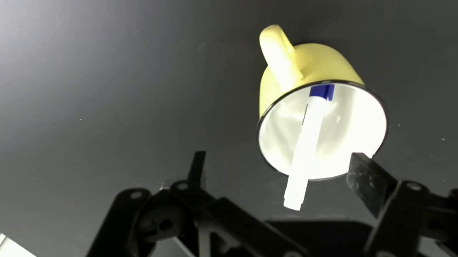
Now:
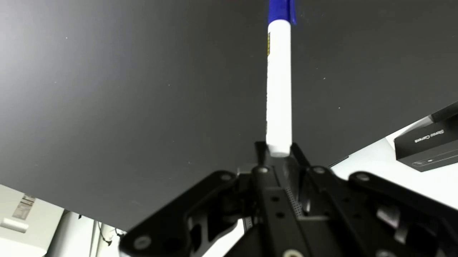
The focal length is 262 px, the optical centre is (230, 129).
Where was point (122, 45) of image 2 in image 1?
[130, 142]
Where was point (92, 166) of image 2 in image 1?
[47, 210]
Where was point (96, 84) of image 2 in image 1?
[89, 158]
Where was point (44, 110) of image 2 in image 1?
[25, 157]
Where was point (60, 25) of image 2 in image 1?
[80, 110]
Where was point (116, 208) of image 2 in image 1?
[51, 247]
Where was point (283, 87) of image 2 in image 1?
moved
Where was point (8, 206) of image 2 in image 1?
out of view
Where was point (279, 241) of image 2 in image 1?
on the gripper
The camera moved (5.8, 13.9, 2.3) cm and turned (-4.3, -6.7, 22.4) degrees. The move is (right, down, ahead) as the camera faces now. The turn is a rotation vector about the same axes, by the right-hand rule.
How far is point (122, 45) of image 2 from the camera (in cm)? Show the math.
Match in image 1: (130, 142)
Lens distortion: small
Without the rotation = (130, 142) rotated by (4.3, 6.7, -22.4) degrees = (172, 153)
Disparity in y = 153 − 45 = 108 px
Pixels from centre = 153 − 129 = 24 px
Depth = (focal length × move down − pixels from centre × move ahead) ÷ disparity = (262 × 13.9 − 24 × 2.3) ÷ 108 = (3641.8 − 55.2) ÷ 108 = 3586.6 ÷ 108 = 33.2 cm
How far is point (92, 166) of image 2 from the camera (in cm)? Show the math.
Match in image 1: (47, 210)
Lens distortion: small
Without the rotation = (47, 210) rotated by (4.3, 6.7, -22.4) degrees = (129, 237)
Disparity in y = 237 − 166 = 71 px
Pixels from centre = 237 − 129 = 108 px
Depth = (focal length × move down − pixels from centre × move ahead) ÷ disparity = (262 × 13.9 − 108 × 2.3) ÷ 71 = (3641.8 − 248.4) ÷ 71 = 3393.4 ÷ 71 = 47.8 cm
